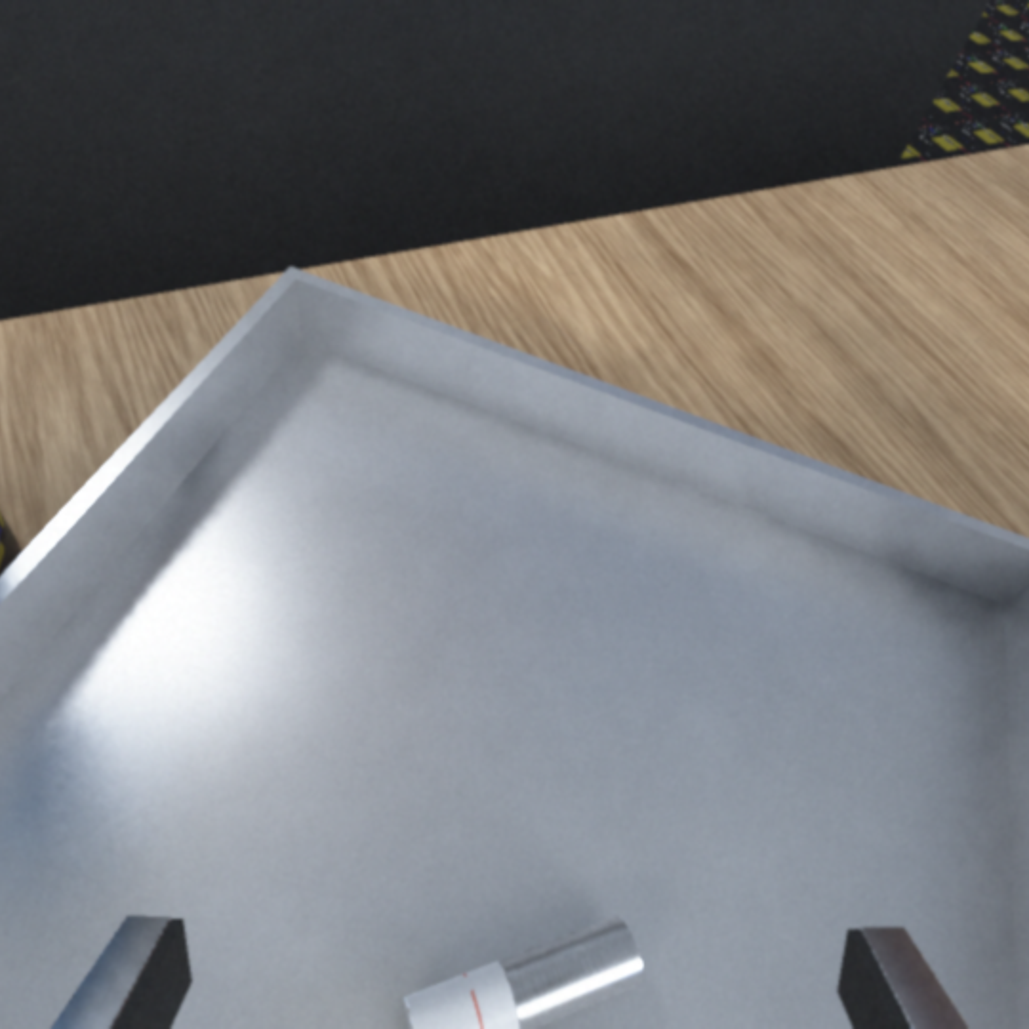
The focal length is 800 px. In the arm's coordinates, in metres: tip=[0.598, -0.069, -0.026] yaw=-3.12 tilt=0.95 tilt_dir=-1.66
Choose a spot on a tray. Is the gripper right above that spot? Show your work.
Tray: at (477, 715)
Spot straight below the gripper: (463, 1004)
Offset right in the picture ≈ 0.001 m
Offset up in the picture ≈ 0.067 m
Picture right, in the arm's axes = (cos(yaw), sin(yaw)) = (cos(-3.12), sin(-3.12)) = (-1.000, -0.022)
Picture up, in the arm's axes = (-sin(yaw), cos(yaw)) = (0.022, -1.000)
Move = offset right × picture right + offset up × picture up = 0.001 × (-1.000, -0.022) + 0.067 × (0.022, -1.000) = (0.000, -0.067) m
Target = tip + move = (0.598, -0.069) + (0.000, -0.067) = (0.598, -0.136) m
Length of the move = √(0.000² + (-0.067)²) = 0.067 m
Lined up (within 0.02 m)? 0.067 ≥ 0.02, so no
